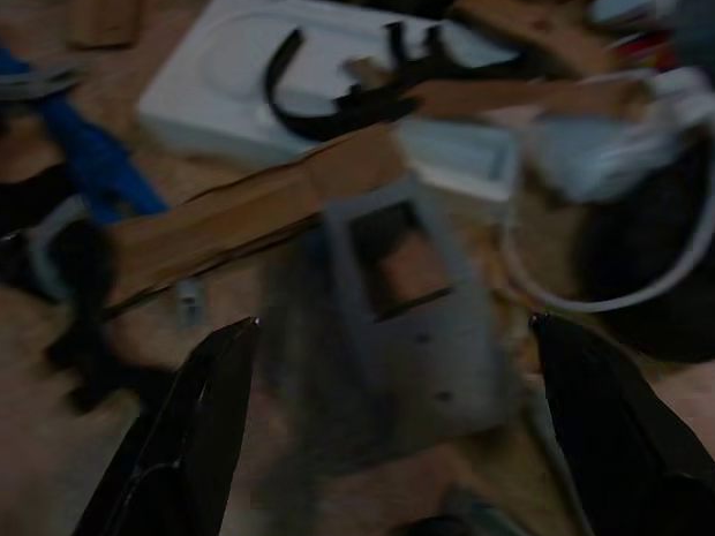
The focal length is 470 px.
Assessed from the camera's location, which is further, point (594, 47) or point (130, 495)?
point (594, 47)

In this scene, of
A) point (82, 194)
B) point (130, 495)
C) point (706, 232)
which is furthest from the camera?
point (82, 194)

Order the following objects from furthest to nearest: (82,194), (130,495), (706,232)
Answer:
(82,194) → (706,232) → (130,495)

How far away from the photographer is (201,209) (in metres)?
0.181

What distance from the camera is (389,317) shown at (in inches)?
5.80

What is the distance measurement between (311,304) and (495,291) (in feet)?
0.232

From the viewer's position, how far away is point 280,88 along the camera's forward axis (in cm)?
20.7

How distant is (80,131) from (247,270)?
0.380ft

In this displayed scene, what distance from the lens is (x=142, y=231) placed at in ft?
0.591

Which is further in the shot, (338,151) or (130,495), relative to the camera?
(338,151)

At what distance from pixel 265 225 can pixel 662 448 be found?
0.458 ft

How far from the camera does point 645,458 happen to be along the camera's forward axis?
68mm

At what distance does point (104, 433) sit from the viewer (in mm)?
156

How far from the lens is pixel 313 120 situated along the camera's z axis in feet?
0.631

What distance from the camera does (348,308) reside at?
5.89 inches

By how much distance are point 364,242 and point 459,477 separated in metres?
0.083

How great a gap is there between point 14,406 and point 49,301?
0.124 ft

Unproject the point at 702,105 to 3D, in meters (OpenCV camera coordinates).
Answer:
(0.112, -0.053, 0.150)

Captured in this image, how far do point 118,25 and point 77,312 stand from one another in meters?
0.177

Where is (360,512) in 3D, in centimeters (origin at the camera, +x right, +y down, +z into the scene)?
(0.1, 7.7, 14.9)

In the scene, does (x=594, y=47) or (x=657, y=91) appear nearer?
(x=657, y=91)

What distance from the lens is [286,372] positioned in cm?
16.9

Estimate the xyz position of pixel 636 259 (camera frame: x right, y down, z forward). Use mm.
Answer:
(88, -3, 147)
